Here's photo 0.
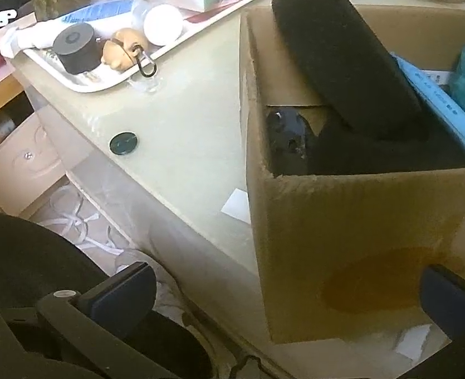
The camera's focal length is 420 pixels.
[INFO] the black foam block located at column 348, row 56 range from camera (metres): 0.238
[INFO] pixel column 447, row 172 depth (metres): 0.150
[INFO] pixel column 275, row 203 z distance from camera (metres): 0.163
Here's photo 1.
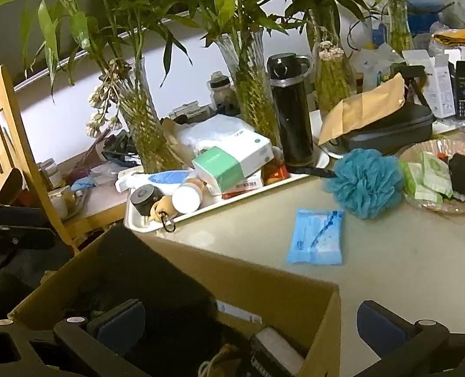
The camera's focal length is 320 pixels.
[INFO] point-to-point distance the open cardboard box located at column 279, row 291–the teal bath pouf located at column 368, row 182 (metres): 0.292
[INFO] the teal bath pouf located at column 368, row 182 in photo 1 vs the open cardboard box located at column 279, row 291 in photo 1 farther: teal bath pouf
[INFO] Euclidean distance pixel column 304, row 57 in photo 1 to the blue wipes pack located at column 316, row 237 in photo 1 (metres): 0.325
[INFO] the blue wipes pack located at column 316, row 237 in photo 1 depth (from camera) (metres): 0.473
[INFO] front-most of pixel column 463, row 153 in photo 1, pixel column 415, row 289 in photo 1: pixel column 415, row 289 in photo 1
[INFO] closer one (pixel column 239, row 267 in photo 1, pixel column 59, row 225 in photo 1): pixel column 239, row 267 in photo 1
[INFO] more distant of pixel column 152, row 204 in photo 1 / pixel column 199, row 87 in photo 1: pixel column 199, row 87 in photo 1
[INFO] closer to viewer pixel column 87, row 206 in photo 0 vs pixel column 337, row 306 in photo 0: pixel column 337, row 306 in photo 0
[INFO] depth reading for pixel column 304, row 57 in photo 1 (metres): 0.553
